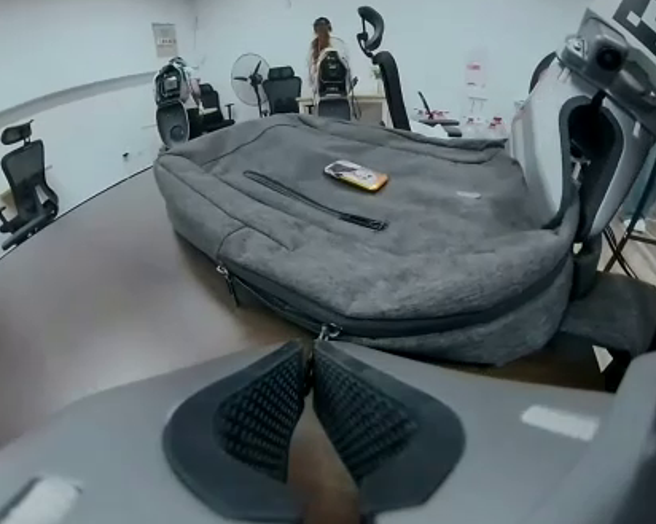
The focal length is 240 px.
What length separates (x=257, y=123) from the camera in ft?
0.996

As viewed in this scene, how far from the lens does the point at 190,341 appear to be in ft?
0.497

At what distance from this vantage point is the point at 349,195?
231 mm

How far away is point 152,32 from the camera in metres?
1.885

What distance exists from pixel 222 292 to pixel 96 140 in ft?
11.842

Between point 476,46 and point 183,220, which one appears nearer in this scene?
point 183,220

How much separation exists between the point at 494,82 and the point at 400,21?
1.383m

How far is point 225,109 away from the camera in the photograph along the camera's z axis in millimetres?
3282

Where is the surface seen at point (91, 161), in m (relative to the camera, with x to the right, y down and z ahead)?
(-2.942, -1.164, 1.991)

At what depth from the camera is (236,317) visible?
168 millimetres

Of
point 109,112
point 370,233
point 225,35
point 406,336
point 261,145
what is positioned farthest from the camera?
point 225,35

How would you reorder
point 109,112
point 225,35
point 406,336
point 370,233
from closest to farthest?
point 406,336 → point 370,233 → point 109,112 → point 225,35

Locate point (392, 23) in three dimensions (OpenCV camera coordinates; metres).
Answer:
(0.891, -2.883, 2.071)

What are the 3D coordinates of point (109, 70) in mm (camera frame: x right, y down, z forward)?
(-2706, -2308, 1670)

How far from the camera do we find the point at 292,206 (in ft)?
0.700

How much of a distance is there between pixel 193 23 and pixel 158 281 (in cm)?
482.4

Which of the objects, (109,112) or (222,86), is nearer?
(109,112)

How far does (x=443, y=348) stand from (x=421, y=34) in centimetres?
358.2

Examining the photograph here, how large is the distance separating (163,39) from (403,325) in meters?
4.469

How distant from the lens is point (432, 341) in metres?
0.118

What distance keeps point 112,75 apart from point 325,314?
388.8 cm

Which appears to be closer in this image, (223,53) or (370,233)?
(370,233)

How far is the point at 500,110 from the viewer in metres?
2.329
